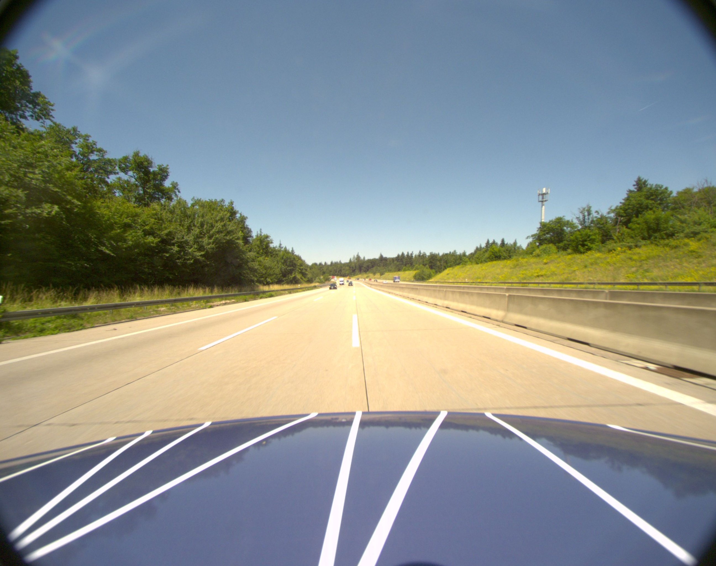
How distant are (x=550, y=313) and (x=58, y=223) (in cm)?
2191

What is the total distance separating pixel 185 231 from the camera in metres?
23.8

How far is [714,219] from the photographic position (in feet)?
88.4

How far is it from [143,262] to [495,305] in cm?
2384

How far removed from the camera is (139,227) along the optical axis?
19174mm

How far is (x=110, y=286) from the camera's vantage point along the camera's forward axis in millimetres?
18222

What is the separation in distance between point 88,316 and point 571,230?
3545 inches

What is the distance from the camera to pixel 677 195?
61581 millimetres

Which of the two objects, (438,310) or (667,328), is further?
(438,310)

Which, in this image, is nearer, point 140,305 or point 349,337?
point 349,337

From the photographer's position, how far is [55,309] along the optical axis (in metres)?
11.2

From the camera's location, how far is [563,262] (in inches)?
1639

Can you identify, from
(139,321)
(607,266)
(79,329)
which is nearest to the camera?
(79,329)

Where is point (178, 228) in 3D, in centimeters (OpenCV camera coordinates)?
(-1625, -510, 2251)

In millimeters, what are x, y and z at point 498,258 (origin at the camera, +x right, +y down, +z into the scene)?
(36759, -7204, 66387)

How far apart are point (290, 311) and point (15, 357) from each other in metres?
10.1

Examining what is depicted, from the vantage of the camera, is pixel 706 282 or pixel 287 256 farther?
pixel 287 256

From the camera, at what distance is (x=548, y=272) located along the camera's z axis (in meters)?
41.0

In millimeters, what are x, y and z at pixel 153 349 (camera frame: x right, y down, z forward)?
(-5602, 1740, 6850)

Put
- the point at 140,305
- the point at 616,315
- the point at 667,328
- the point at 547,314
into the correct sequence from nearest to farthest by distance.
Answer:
the point at 667,328
the point at 616,315
the point at 547,314
the point at 140,305

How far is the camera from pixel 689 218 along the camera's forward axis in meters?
29.7

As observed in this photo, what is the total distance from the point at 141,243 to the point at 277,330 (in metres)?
15.3

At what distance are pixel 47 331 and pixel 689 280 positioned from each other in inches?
1630
